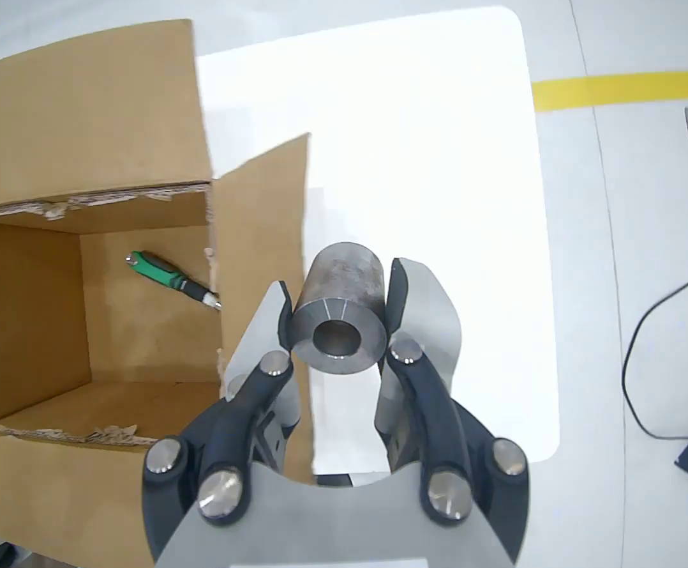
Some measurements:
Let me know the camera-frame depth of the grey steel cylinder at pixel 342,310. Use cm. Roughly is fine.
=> 11 cm
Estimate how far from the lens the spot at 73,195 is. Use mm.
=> 272 mm
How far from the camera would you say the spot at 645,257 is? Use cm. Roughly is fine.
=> 94 cm
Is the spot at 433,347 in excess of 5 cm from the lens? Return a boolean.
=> true
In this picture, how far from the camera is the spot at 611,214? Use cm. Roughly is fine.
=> 95 cm
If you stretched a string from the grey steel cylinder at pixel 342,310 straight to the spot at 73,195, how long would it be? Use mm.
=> 309 mm
